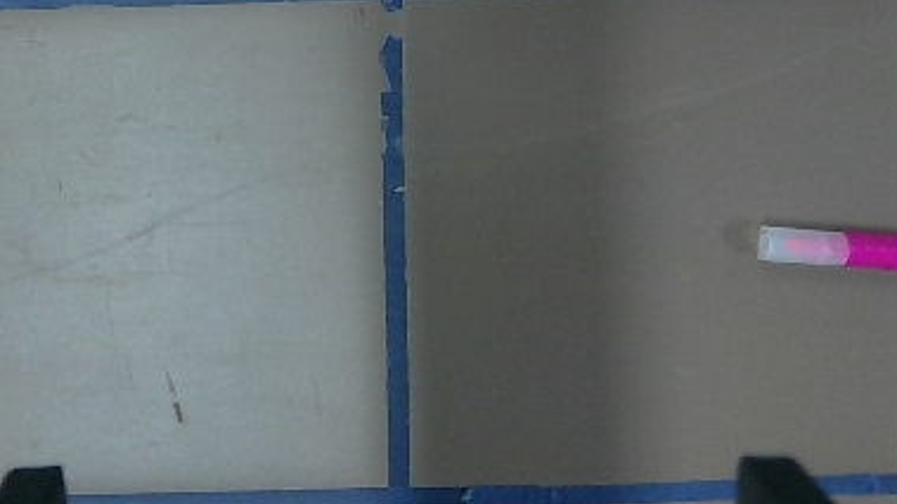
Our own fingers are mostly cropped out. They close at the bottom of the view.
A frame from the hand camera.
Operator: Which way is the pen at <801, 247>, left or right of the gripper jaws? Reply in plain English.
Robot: To grasp the pen at <801, 247>, the jaws have to slide right.
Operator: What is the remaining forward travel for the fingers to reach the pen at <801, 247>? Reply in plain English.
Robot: Only counting the approach direction, the pen at <801, 247> is forward of the fingertip plane by 13 inches.
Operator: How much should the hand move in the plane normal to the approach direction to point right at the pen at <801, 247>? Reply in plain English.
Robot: The in-plane displacement from the gripper axis to the pen at <801, 247> amounts to 8 inches to the right and 2 inches down.
